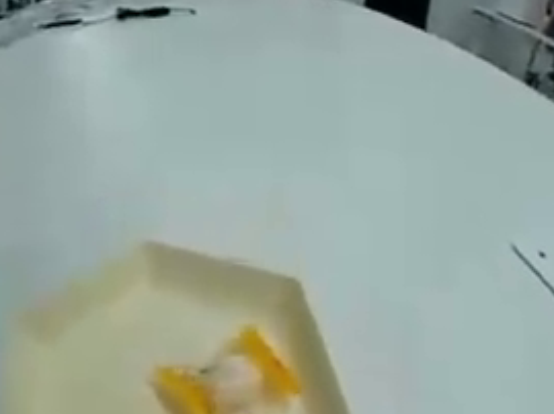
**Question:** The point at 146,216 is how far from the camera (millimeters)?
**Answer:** 380 millimeters.

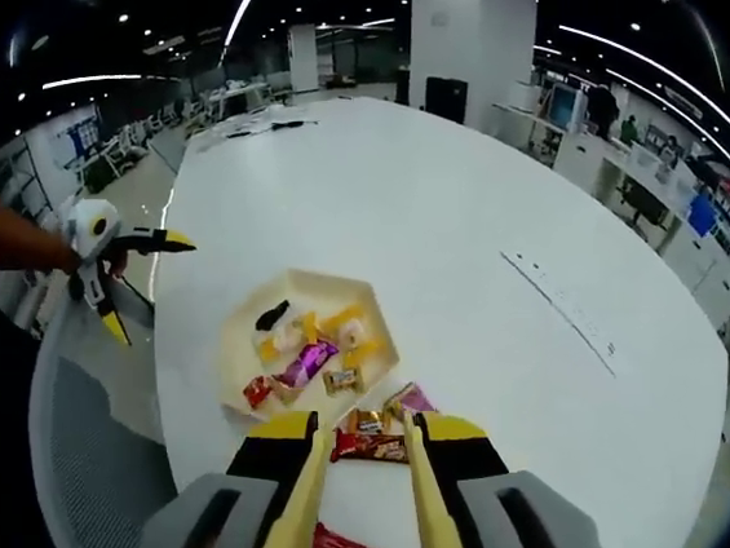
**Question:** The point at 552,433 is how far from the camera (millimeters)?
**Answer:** 222 millimeters.

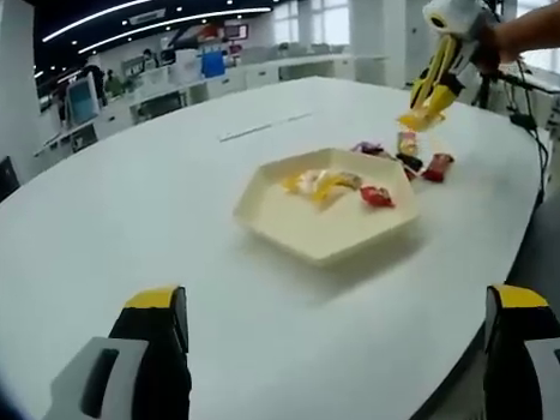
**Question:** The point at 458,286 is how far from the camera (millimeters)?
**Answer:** 185 millimeters.

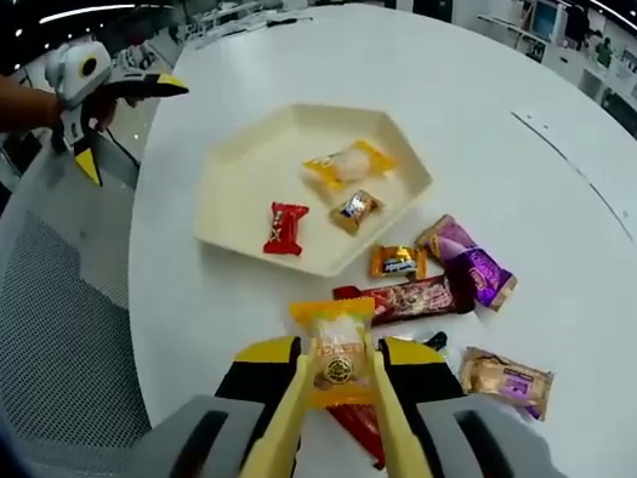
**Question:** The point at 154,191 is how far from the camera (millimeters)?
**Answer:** 282 millimeters.

